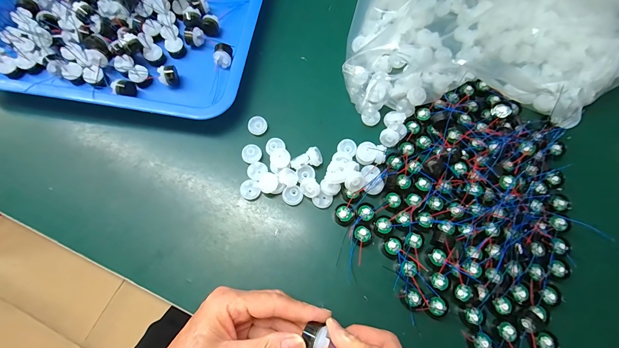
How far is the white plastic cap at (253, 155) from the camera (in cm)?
32.1
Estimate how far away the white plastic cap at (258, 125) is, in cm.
33.5
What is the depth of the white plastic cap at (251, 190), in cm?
31.0
